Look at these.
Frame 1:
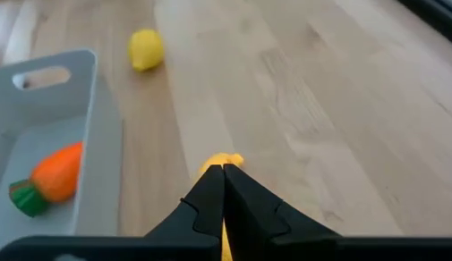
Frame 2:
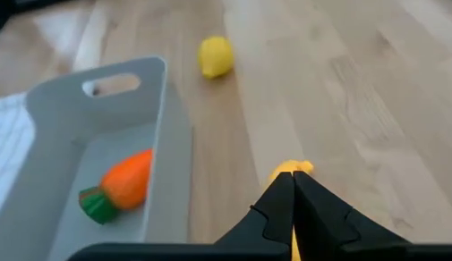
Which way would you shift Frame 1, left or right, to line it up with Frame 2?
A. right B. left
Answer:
A. right
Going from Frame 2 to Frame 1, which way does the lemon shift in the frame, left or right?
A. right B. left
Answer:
B. left
